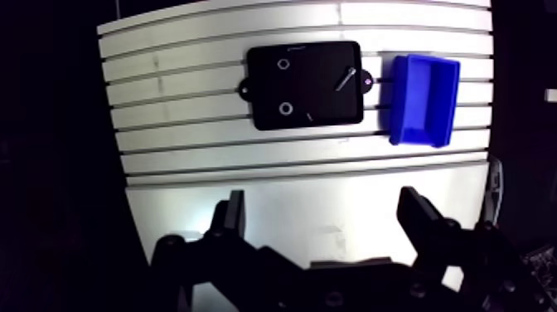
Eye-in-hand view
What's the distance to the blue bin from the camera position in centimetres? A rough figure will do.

Around 55 cm.

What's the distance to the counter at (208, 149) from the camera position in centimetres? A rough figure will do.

Around 61 cm.

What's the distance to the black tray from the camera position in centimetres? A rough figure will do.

Around 54 cm.

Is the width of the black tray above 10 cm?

Yes.

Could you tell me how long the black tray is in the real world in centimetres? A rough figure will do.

Around 24 cm.

